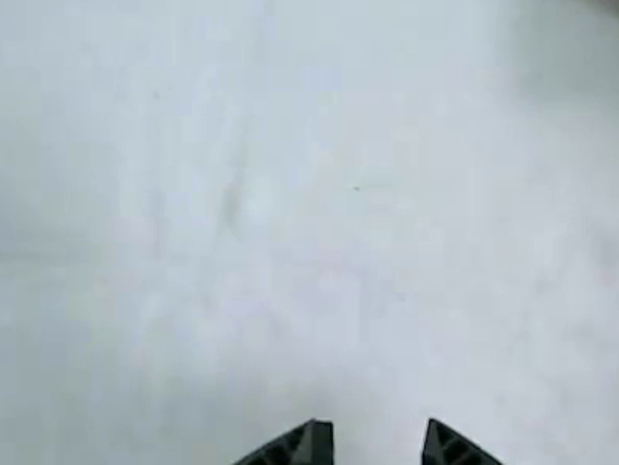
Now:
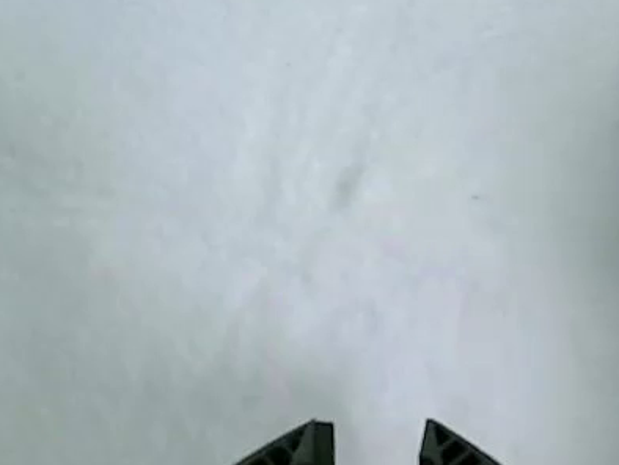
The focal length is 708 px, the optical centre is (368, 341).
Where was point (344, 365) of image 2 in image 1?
[257, 379]
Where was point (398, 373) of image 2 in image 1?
[311, 376]
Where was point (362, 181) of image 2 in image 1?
[246, 193]
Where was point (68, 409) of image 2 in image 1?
out of view
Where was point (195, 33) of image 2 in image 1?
[59, 81]
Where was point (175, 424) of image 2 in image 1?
out of view
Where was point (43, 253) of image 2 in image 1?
out of view
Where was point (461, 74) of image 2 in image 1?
[327, 69]
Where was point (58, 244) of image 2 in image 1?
out of view
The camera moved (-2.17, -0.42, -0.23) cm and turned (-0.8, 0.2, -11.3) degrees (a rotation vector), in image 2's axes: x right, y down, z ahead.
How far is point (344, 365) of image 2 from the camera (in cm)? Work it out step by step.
Match in image 1: (257, 379)
Lens distortion: small
Without the rotation = (257, 379) rotated by (0.8, -0.2, 11.3) degrees = (250, 346)
Parallax in x = 250 − 344 = -94 px
Pixels from centre = 250 − 368 = -118 px
Depth = (focal length × move right − pixels from centre × move ahead) / parallax = (708 × (-2.17) − (-118) × (-0.23)) / (-94) = (-1536.36 − 27.14) / (-94) = -1563.5 / (-94) = 16.6 cm
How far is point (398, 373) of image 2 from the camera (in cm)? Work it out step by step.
Match in image 1: (311, 376)
Lens distortion: small
Without the rotation = (311, 376) rotated by (0.8, -0.2, 11.3) degrees = (304, 354)
Parallax in x = 304 − 398 = -94 px
Pixels from centre = 304 − 368 = -64 px
Depth = (focal length × move right − pixels from centre × move ahead) / parallax = (708 × (-2.17) − (-64) × (-0.23)) / (-94) = (-1536.36 − 14.72) / (-94) = -1551.08 / (-94) = 16.5 cm
